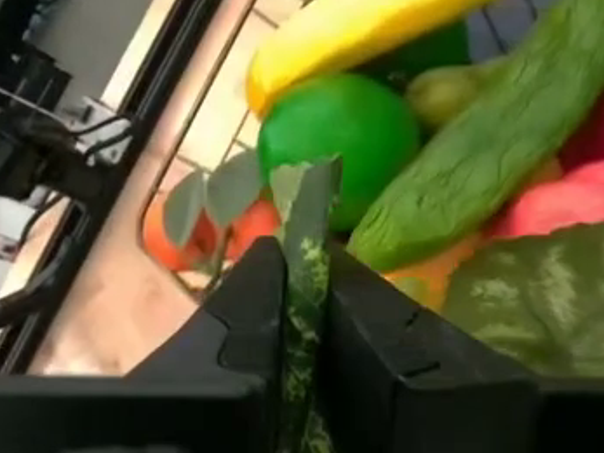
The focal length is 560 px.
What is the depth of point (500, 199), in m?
0.185
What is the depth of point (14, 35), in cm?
410.6
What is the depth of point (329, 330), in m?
0.081
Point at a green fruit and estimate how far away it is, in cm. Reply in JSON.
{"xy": [342, 117], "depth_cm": 23.0}
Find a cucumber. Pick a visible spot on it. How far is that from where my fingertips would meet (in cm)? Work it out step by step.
Where the fingertips would meet: pixel (288, 257), depth ≈ 10.9 cm
Cucumber: pixel (458, 183), depth ≈ 18.7 cm
Ahead = object depth - fingertip depth = 18.7 - 10.9 = 7.8 cm
Right of the fingertips ≈ 6.5 cm
Down from the fingertips ≈ -1.1 cm
Straight-line distance = √(ahead² + right² + down²) = √(7.8² + 6.5² + (-1.1)²) = 10.2 cm
